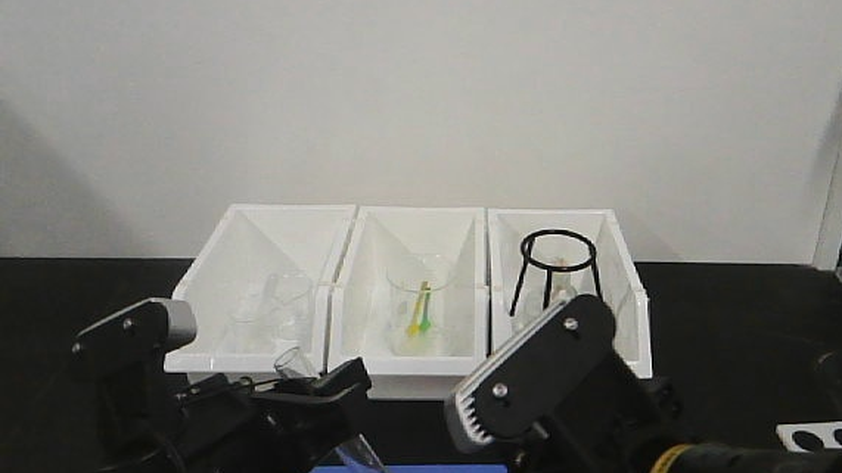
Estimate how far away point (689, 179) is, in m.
0.94
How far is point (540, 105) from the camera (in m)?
0.90
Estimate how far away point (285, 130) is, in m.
0.92
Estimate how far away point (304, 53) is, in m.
0.88
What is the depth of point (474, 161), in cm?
93.5
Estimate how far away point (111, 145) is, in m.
0.94
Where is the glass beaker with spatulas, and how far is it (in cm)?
(419, 310), 81.5 cm
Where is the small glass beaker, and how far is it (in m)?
(261, 308), 0.879 m
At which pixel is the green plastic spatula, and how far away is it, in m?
(425, 324), 0.828 m
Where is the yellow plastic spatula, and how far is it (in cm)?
(415, 326), 82.4 cm
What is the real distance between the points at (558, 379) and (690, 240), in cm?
74.2
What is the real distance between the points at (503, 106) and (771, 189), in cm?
36.9
